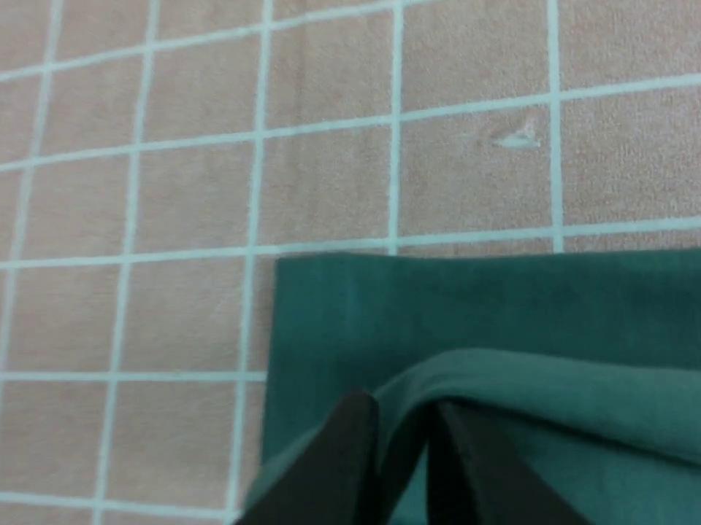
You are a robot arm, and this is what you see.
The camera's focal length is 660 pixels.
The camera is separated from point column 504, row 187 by 7 in.
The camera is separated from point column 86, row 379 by 9 in.
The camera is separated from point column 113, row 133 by 9 in.
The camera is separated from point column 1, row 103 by 10 in.
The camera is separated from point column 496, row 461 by 3 in.
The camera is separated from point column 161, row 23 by 9 in.
